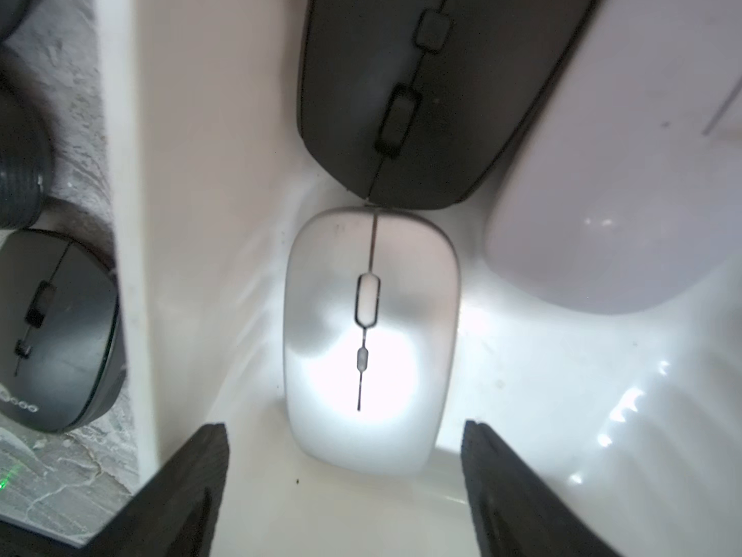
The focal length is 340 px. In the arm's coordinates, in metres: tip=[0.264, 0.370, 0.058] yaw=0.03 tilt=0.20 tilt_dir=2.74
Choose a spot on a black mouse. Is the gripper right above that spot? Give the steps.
Black mouse: pixel (48, 355)
Spot straight below the gripper: (360, 387)
Offset right in the picture ≈ -0.120 m
Offset up in the picture ≈ -0.003 m
Picture right, in the arm's axes = (cos(yaw), sin(yaw)) = (cos(0.03), sin(0.03)) = (1.000, 0.030)
Picture up, in the arm's axes = (-sin(yaw), cos(yaw)) = (-0.030, 1.000)
Move = offset right × picture right + offset up × picture up = -0.120 × (1.000, 0.030) + (-0.003) × (-0.030, 1.000) = (-0.120, -0.007) m
Goal = tip + move = (0.264, 0.370) + (-0.120, -0.007) = (0.144, 0.363) m
Length of the move = √((-0.120)² + (-0.007)²) = 0.120 m
Lined up (within 0.02 m)? 0.120 ≥ 0.02, so no
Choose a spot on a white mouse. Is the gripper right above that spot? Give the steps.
White mouse: pixel (372, 279)
Spot straight below the gripper: (360, 387)
Offset right in the picture ≈ 0.002 m
Offset up in the picture ≈ 0.036 m
Picture right, in the arm's axes = (cos(yaw), sin(yaw)) = (cos(0.03), sin(0.03)) = (1.000, 0.030)
Picture up, in the arm's axes = (-sin(yaw), cos(yaw)) = (-0.030, 1.000)
Move = offset right × picture right + offset up × picture up = 0.002 × (1.000, 0.030) + 0.036 × (-0.030, 1.000) = (0.001, 0.036) m
Goal = tip + move = (0.264, 0.370) + (0.001, 0.036) = (0.265, 0.406) m
Length of the move = √(0.001² + 0.036²) = 0.036 m
Lined up (within 0.02 m)? 0.036 ≥ 0.02, so no
